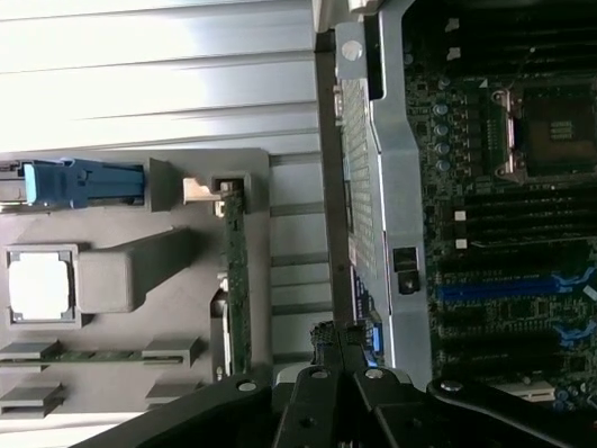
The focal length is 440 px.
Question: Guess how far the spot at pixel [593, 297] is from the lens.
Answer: Estimated at 33.5 cm.

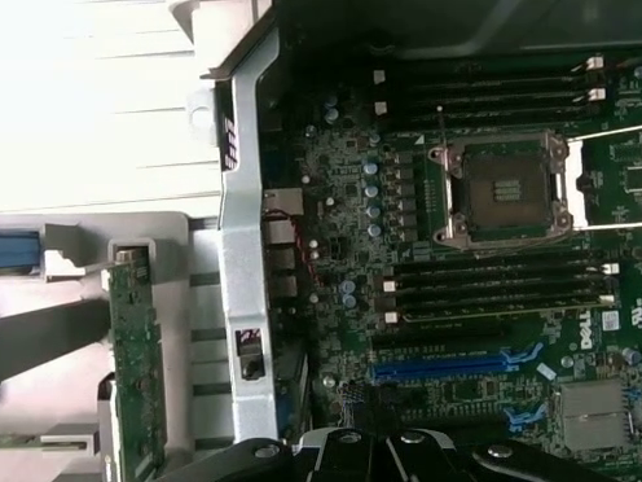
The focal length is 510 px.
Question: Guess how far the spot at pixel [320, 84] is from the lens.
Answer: Estimated at 34.7 cm.

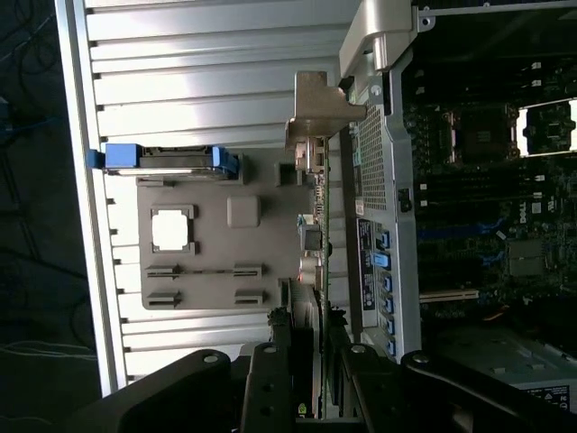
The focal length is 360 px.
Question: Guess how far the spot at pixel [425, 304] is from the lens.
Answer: Estimated at 45.2 cm.

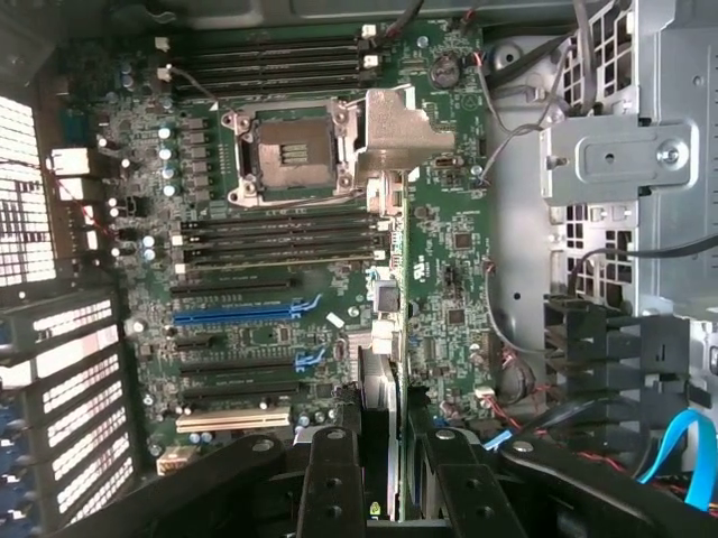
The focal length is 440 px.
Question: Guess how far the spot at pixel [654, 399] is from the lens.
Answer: Estimated at 26.9 cm.

